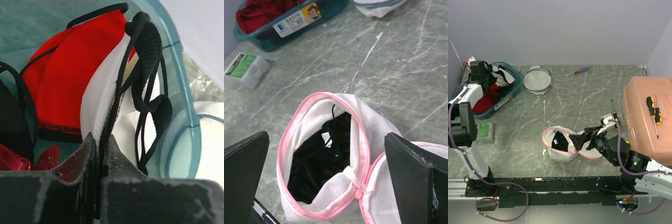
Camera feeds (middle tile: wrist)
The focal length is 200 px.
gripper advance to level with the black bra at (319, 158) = 5.8 cm
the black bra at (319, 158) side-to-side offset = Left: 1.6 cm
